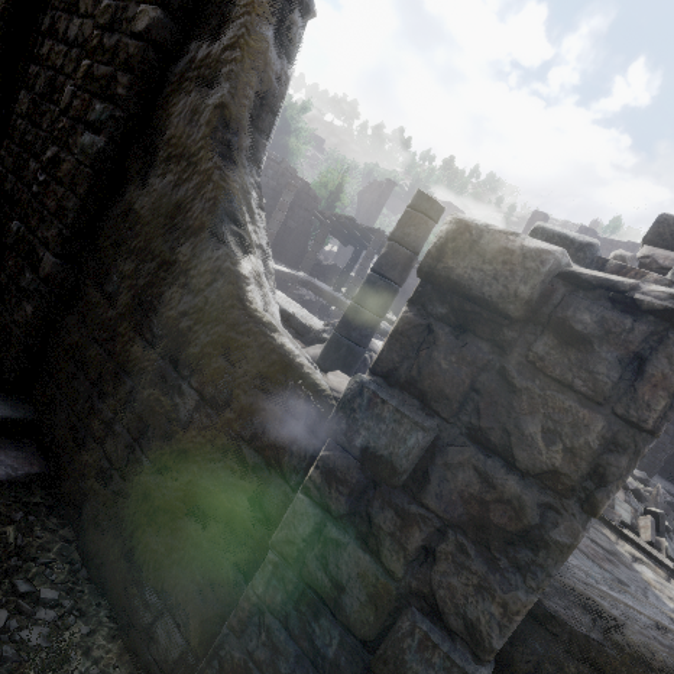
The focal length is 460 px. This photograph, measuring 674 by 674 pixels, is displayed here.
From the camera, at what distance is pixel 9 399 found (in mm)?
5607

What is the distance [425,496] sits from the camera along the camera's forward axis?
7.83 feet

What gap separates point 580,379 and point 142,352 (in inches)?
153

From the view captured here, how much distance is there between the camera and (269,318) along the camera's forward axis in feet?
13.0

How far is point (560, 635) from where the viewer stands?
7.36 ft

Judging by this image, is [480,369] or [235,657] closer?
[480,369]

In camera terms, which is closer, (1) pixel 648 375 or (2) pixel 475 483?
(1) pixel 648 375

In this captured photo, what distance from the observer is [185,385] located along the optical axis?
13.7 feet

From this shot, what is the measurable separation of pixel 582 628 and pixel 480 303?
170 centimetres

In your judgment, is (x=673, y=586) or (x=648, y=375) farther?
(x=673, y=586)

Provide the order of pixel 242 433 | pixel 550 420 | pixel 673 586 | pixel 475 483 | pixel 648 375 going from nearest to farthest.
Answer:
pixel 648 375, pixel 550 420, pixel 475 483, pixel 242 433, pixel 673 586

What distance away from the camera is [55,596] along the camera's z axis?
4011 millimetres

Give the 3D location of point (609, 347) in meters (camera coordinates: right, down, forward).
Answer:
(1.19, 0.05, 2.01)

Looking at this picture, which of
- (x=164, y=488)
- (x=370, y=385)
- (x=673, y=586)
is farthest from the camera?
(x=673, y=586)

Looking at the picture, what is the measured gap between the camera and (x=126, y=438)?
14.9 ft

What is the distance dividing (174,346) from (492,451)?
10.1ft

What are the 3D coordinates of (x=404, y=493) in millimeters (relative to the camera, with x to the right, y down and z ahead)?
(362, 850, 2457)

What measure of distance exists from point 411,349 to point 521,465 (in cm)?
81

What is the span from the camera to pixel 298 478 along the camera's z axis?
10.7 feet

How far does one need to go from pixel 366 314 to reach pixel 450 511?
4473mm

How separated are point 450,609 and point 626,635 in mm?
857

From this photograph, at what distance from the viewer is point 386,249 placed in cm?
658

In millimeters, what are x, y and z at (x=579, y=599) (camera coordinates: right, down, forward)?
(1364, 1482, 2532)
